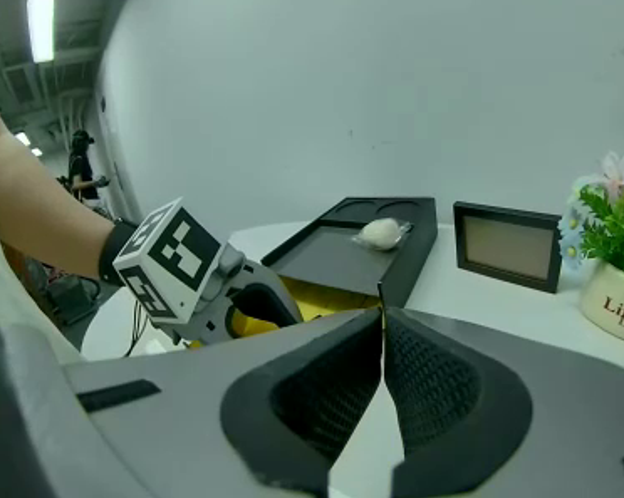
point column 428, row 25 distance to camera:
0.31 m
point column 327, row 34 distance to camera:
0.44 m
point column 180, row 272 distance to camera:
0.21 m
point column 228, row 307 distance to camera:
0.27 m
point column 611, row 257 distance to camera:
0.14 m
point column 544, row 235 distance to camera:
0.22 m
